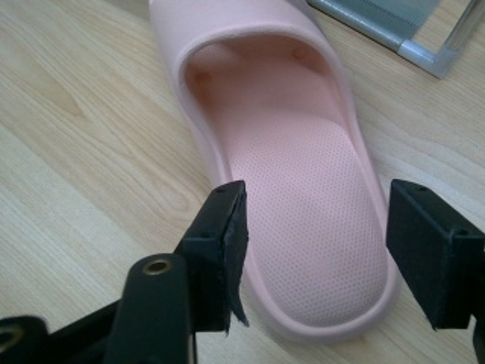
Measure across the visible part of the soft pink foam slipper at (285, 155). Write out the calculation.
Physical size ≈ 8.6 cm
Edges: (212, 183), (358, 129)
Size in the image = √((358 - 212)² + (183 - 129)²) = 156 px
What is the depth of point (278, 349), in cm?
18.0
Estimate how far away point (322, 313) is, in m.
0.157
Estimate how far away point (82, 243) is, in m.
0.202
